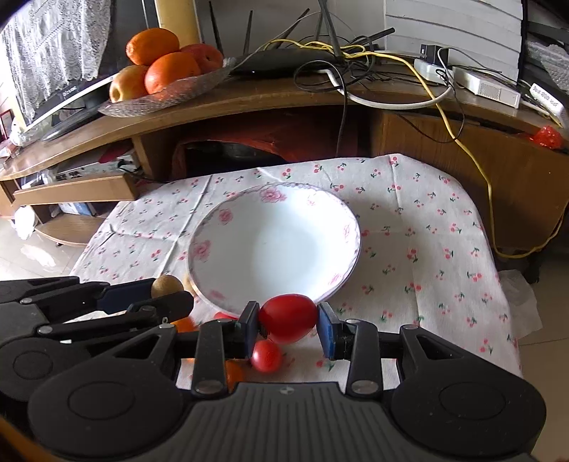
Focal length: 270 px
range to the tan round fruit at pixel column 166, row 284: 17 centimetres
the red tomato at pixel column 287, row 316 real width: 3 centimetres
nearer item, the small orange at pixel column 149, row 45 vs the red tomato at pixel column 287, row 316: The red tomato
Euclidean distance the tan round fruit at pixel column 166, row 284 to the red tomato at pixel column 287, row 316: 9 centimetres
